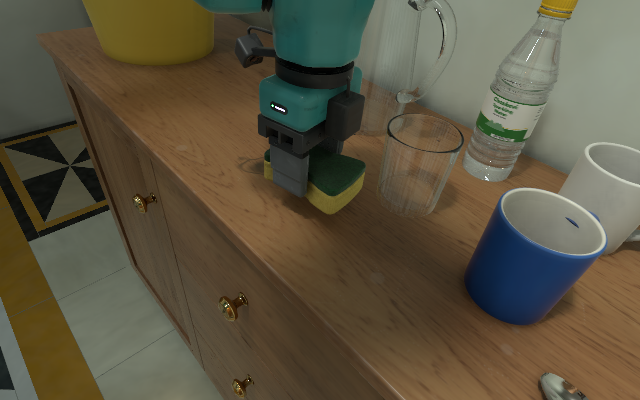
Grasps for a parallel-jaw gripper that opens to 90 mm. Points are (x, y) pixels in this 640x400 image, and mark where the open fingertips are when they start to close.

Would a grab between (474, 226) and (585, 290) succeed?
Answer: Yes

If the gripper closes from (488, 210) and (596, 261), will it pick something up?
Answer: Yes

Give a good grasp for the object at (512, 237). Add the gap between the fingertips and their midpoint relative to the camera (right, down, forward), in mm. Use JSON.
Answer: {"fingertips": [[483, 217], [592, 276]], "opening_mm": 90, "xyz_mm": [179, 38, 313]}

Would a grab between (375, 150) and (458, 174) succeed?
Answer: Yes

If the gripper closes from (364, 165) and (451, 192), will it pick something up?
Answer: No

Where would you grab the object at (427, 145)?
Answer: [[378, 145], [460, 166]]

